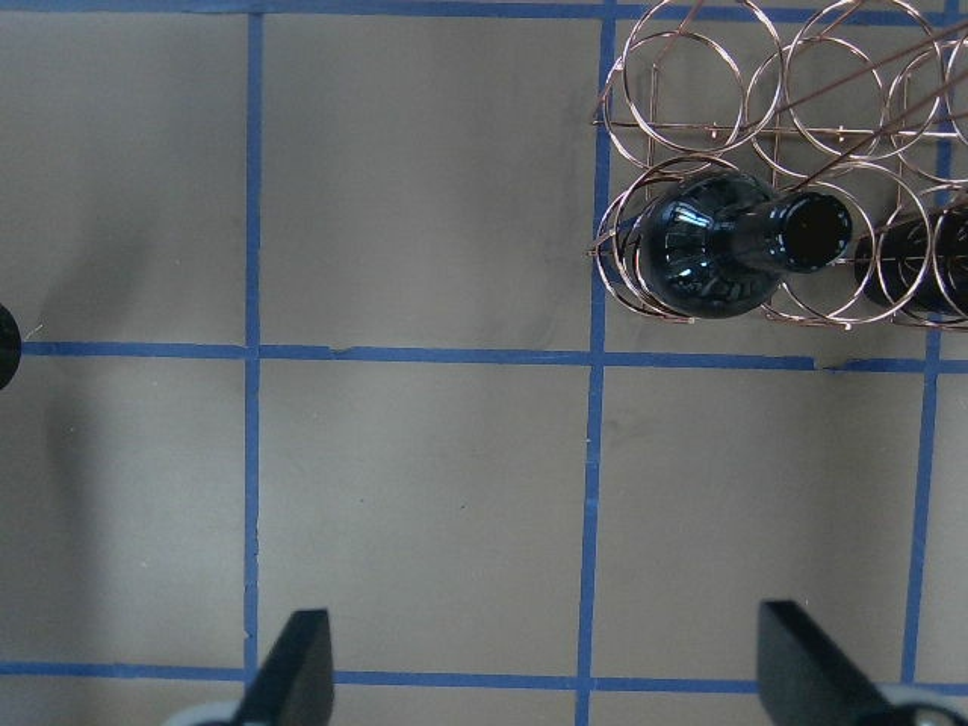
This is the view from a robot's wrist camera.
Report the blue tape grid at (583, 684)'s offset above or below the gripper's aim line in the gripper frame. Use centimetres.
21.1 centimetres down
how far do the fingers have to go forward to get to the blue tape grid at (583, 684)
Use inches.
13.3 inches
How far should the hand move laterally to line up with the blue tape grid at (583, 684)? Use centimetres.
5.7 centimetres right
